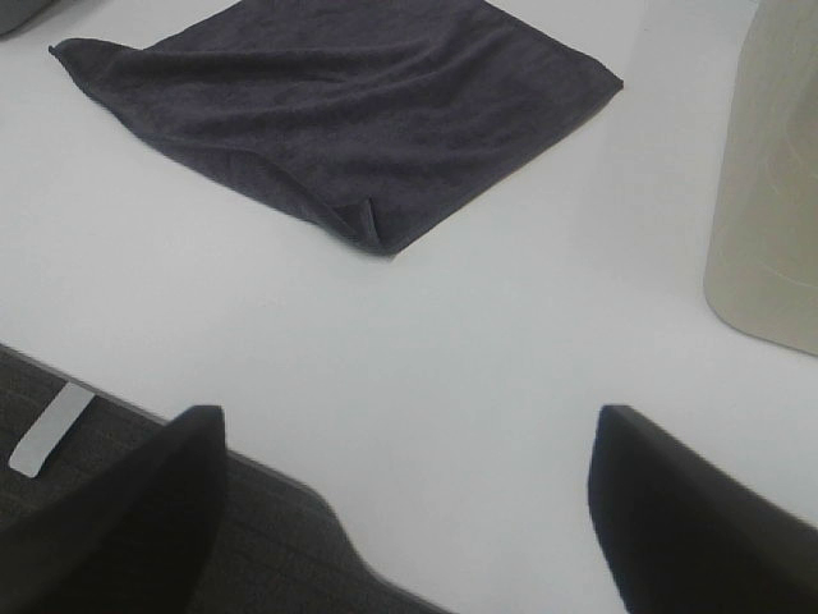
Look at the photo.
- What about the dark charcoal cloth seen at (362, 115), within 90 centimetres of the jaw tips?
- yep
